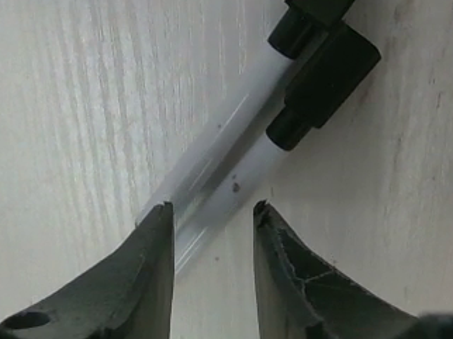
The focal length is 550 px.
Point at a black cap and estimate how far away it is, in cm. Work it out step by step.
Pixel: (343, 59)
Opposite edges: (273, 139), (363, 37)
Apparent size = √((363 - 273)² + (139 - 37)²) = 136 px
True size ≈ 3.4 cm
Distance from the camera = focal length · true size / apparent size = 550 · 3.4 / 136 = 13.8 cm
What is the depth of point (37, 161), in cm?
16.5
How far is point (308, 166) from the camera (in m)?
0.153
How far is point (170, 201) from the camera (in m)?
0.155
